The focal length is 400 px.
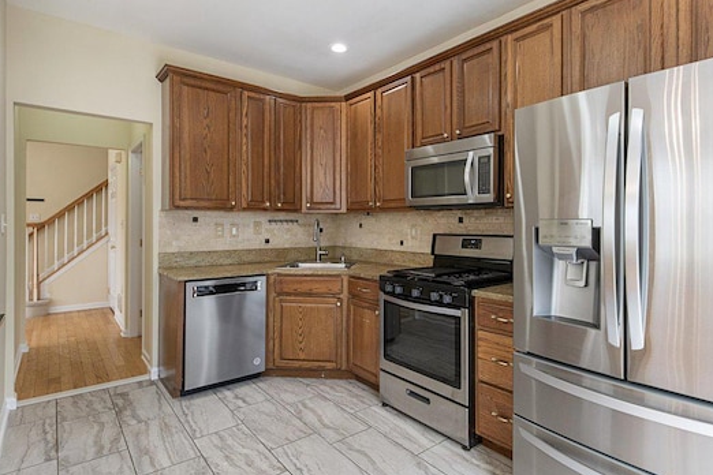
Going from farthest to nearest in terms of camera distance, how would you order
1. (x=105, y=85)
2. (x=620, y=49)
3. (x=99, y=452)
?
1. (x=105, y=85)
2. (x=99, y=452)
3. (x=620, y=49)

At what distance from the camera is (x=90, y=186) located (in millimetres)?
6836

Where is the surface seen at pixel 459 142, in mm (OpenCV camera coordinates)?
(699, -643, 2646)

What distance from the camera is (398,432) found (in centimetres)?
254

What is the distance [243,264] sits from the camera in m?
3.84

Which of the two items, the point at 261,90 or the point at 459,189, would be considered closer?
the point at 459,189

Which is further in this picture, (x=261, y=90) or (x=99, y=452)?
(x=261, y=90)

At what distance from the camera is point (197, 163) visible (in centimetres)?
327

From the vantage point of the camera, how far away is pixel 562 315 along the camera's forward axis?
1720mm

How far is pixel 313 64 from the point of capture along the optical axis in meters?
3.71

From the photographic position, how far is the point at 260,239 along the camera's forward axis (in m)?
4.01

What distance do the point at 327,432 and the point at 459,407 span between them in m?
0.84

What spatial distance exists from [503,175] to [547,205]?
810 mm

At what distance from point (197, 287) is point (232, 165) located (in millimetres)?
1074

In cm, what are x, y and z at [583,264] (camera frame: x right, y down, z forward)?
(95, 11, 163)

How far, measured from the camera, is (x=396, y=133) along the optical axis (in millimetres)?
3221

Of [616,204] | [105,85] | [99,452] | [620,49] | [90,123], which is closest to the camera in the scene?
[616,204]

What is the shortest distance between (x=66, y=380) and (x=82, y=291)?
3.25m

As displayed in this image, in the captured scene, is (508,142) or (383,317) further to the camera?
(383,317)

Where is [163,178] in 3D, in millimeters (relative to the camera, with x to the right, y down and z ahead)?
(-1582, -494, 3333)

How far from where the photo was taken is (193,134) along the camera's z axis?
3.25m

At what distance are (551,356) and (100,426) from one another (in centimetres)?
272

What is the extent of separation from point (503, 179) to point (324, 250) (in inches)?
92.2
